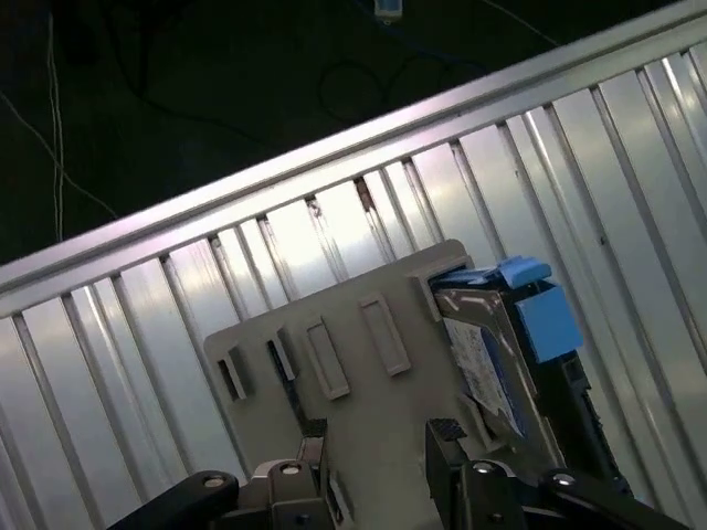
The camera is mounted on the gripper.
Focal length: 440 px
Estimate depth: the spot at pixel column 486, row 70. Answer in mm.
1182 mm
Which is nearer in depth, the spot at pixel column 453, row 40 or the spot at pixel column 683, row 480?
the spot at pixel column 683, row 480
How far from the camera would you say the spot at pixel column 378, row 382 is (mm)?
322 mm
